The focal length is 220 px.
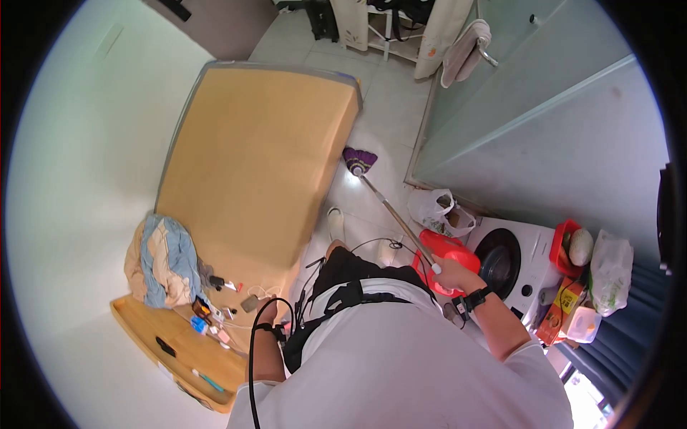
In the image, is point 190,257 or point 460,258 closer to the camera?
point 460,258

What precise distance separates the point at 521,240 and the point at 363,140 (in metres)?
1.114

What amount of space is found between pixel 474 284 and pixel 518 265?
57.3cm

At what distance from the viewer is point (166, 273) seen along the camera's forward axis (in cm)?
95.5

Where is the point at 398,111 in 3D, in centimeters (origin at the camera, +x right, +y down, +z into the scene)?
(38.5, -71.7, 131.7)

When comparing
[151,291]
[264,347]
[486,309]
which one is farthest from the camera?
[151,291]

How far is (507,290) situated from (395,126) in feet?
3.864

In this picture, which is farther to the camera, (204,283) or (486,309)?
(204,283)

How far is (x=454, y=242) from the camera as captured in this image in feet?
4.220

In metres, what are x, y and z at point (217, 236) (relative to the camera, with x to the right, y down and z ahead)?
(-0.703, 0.101, 1.109)

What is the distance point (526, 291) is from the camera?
63.2cm

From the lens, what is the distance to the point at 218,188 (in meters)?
1.070

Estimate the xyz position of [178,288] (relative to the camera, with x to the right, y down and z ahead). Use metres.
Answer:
(-0.982, 0.421, 1.003)

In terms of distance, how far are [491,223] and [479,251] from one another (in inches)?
7.23

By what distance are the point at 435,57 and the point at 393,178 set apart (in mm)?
841

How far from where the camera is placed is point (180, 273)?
1.020m

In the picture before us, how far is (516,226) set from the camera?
0.879 metres

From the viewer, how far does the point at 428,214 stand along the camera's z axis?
1.164 meters

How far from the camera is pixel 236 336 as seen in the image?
3.726 ft

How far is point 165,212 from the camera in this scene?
1151mm

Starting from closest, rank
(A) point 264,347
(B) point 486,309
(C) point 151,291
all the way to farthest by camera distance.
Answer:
(B) point 486,309
(A) point 264,347
(C) point 151,291

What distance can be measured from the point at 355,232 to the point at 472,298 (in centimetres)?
105.7
